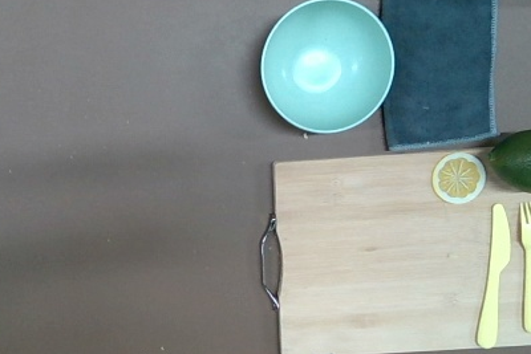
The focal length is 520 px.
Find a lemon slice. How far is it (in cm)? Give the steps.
Position in the image: (459, 177)
Edges: (440, 196), (477, 159)
Apparent size = √((477 − 440)² + (196 − 159)²) = 52 px
True size ≈ 5.7 cm
Distance from the camera = focal length × true size / apparent size = 520 × 5.7 / 52 = 57.0 cm
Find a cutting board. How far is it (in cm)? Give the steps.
Position in the image: (385, 261)
Edges: (417, 153), (427, 350)
Apparent size = √((427 − 417)² + (350 − 153)²) = 197 px
True size ≈ 23.8 cm
Distance from the camera = focal length × true size / apparent size = 520 × 23.8 / 197 = 62.8 cm
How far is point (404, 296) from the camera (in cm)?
59.7
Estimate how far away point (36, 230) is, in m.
0.595
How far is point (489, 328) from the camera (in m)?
0.597
